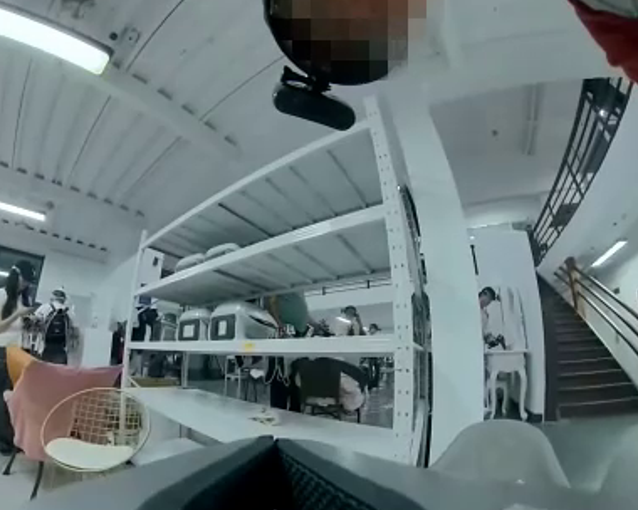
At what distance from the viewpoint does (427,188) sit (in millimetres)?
1291

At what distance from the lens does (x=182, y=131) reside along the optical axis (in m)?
1.830

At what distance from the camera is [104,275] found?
3934 millimetres

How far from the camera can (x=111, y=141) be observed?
6.348 feet

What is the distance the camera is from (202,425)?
90.5 centimetres

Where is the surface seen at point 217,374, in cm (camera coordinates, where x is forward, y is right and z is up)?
(582.2, -266.0, -315.7)

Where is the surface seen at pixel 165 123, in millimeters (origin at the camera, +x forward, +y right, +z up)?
(1713, -1122, 1092)

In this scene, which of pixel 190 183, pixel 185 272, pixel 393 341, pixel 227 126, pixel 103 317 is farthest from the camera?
pixel 103 317

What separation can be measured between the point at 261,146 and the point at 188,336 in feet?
6.068

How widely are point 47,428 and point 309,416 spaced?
145.1cm

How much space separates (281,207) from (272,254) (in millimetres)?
513

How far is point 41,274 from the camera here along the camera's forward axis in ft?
9.281

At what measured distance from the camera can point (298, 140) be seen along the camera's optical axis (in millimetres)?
2347

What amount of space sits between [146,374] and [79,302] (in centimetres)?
189.4

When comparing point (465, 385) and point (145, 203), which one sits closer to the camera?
point (465, 385)

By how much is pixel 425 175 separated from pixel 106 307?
5.352 m

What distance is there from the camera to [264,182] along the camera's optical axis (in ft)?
4.227

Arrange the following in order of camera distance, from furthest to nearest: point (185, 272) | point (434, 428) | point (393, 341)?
point (185, 272) → point (434, 428) → point (393, 341)

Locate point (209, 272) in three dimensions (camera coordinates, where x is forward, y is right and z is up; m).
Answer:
(1.265, -0.580, -0.079)

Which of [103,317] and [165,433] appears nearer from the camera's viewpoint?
[165,433]

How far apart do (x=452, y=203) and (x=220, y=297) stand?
64.94 inches

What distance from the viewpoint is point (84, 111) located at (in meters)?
1.549

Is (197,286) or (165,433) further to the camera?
(165,433)
